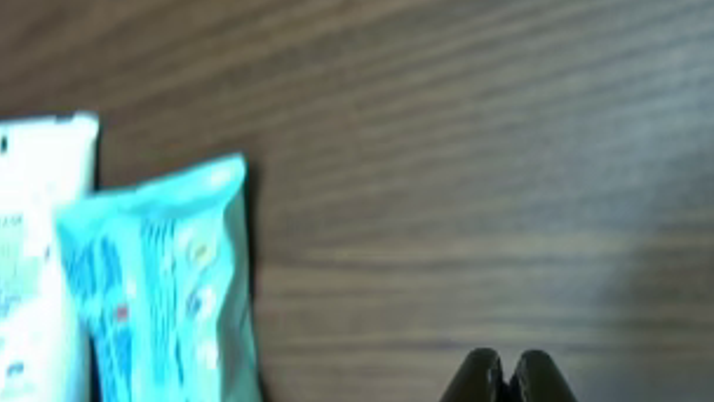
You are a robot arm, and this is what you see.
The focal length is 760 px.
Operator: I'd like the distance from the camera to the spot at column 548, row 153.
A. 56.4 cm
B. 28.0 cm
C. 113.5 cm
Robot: B
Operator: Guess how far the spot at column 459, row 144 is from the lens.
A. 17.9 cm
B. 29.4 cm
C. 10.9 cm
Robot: B
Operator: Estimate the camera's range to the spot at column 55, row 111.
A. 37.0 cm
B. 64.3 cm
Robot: A
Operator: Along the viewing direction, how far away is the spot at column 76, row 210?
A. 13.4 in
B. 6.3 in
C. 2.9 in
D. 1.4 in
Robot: A
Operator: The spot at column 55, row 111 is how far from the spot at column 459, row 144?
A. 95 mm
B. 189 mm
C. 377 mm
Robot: B
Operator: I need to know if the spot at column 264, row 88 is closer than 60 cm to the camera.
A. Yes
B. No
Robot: A
